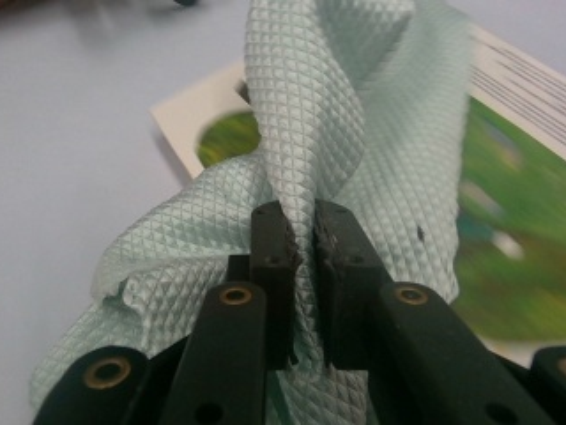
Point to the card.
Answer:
(543, 204)

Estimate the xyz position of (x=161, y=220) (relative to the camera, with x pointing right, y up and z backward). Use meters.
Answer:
(-0.030, -0.002, -0.094)

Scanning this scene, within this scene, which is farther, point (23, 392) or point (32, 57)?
point (32, 57)

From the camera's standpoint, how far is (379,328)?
0.210ft

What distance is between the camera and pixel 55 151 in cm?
17.4

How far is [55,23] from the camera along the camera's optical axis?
0.24 metres

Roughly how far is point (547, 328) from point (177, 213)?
3.81 inches

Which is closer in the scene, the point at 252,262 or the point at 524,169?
the point at 252,262

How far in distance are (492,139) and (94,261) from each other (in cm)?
14.5

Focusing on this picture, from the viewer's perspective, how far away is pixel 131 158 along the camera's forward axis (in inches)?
6.47

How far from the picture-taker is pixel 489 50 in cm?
14.8

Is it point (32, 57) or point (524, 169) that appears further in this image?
point (32, 57)

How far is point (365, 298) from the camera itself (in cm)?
7.0

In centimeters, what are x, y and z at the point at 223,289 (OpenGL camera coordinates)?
(-1.1, -1.4, -6.9)

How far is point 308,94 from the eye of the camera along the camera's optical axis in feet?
0.31

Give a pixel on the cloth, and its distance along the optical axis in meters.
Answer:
(315, 133), 0.094 meters

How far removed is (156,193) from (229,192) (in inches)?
2.56

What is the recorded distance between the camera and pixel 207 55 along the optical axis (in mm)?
196

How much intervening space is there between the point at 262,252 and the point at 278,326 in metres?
0.01
